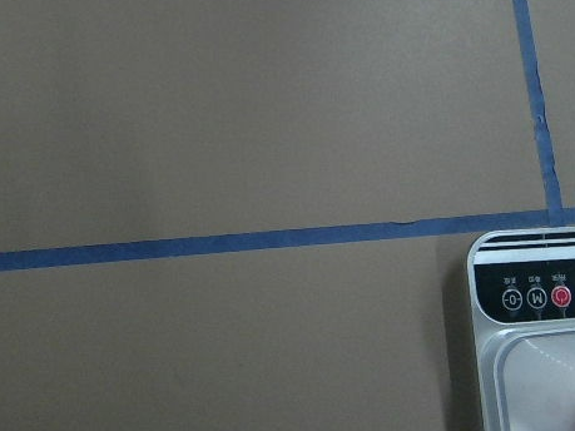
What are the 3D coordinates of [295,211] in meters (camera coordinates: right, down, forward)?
(0.004, -0.003, 0.339)

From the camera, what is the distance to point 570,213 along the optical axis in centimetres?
35.5

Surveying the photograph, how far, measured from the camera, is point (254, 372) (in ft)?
1.069

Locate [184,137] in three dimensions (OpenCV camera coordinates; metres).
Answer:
(-0.059, -0.045, 0.338)

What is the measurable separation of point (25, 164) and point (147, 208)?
71 millimetres

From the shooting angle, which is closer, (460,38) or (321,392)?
(321,392)

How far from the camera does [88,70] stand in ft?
1.106

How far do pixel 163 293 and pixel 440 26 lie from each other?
233mm

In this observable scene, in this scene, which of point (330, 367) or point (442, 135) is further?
point (442, 135)

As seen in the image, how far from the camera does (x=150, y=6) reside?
34.5cm

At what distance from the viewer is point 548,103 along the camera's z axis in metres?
0.361

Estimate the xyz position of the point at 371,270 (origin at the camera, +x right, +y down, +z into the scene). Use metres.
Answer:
(0.049, 0.032, 0.339)

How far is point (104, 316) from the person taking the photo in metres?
0.322

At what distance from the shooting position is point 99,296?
323 millimetres

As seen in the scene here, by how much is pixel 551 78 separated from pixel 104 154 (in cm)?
27.8

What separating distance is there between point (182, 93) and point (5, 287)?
0.474 feet

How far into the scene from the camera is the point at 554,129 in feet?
1.180

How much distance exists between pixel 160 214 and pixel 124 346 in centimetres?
7.4

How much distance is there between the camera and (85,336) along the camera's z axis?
0.320 metres

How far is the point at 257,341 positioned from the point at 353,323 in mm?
56
